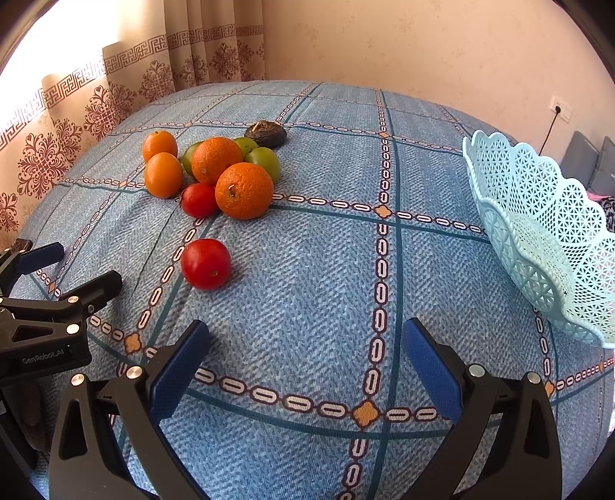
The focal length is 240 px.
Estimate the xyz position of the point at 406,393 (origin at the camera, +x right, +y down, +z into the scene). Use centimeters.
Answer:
(4.8, 6.6, 9.1)

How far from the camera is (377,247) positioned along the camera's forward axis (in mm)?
142

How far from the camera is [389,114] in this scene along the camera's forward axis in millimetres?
278

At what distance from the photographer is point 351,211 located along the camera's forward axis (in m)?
0.160

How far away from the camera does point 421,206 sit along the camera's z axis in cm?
16.4

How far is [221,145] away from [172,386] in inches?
5.80

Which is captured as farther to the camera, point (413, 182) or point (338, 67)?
point (338, 67)

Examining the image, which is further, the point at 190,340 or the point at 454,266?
the point at 454,266

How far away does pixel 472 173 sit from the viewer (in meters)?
0.103

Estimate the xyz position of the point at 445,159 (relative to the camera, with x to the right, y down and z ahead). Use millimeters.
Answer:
(151, -102, 207)

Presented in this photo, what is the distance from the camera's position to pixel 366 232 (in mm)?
149

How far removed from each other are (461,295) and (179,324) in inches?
6.40

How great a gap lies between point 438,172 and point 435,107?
0.277m

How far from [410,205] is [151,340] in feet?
0.636

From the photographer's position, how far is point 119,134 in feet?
0.880

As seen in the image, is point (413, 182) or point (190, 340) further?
point (413, 182)

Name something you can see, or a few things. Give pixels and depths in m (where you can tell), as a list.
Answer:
- dark brown fruit (265, 134): 0.198 m
- lone red tomato (205, 264): 0.111 m
- pale blue lattice basket (538, 230)
- blue patterned tablecloth (307, 300): 0.122 m

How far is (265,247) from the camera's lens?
14.2 cm
